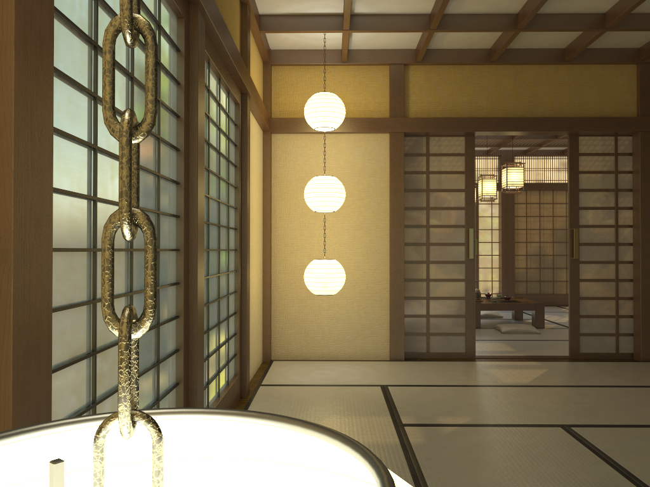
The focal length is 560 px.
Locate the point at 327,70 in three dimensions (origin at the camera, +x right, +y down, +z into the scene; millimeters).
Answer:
(28, -1714, 5558)

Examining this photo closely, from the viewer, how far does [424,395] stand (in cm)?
414

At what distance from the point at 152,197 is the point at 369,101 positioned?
3.74 meters

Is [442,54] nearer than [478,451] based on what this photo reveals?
No

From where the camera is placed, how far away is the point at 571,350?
5.61 m

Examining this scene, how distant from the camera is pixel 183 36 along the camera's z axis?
2.54 metres

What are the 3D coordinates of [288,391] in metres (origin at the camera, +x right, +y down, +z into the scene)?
(-0.28, 1.12, 4.25)

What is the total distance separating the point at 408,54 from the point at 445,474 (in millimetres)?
4069

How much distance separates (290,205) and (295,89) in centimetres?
114

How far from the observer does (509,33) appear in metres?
4.87

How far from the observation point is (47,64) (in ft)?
4.07

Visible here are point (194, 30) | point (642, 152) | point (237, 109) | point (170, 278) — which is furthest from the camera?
point (642, 152)

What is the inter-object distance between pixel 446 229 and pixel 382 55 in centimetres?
183

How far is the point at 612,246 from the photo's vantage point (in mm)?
5626

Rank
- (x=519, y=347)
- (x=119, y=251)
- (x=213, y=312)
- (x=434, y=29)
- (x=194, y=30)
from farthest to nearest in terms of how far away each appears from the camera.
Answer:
(x=519, y=347) → (x=434, y=29) → (x=213, y=312) → (x=194, y=30) → (x=119, y=251)

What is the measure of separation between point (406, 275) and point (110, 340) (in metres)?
4.16

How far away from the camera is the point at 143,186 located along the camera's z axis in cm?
208

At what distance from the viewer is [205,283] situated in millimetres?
3106

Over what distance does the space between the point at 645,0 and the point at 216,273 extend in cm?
366

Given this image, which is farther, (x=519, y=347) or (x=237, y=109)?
(x=519, y=347)

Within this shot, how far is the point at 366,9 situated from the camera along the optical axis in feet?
15.0

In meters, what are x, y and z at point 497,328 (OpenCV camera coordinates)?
(2.31, 1.14, 7.53)

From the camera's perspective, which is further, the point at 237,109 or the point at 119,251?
the point at 237,109
